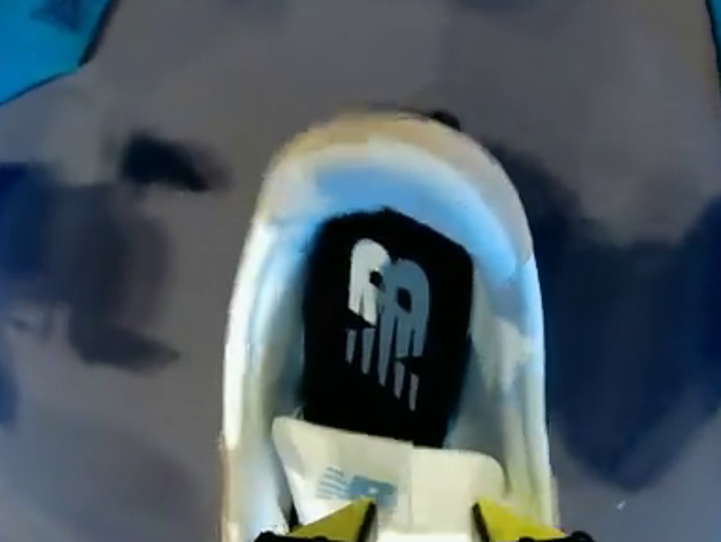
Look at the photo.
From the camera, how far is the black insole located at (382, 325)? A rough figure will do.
About 139 millimetres
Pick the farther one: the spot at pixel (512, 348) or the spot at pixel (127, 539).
The spot at pixel (127, 539)
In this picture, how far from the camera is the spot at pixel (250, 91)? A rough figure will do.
About 185 millimetres
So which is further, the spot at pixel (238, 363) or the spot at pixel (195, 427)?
The spot at pixel (195, 427)
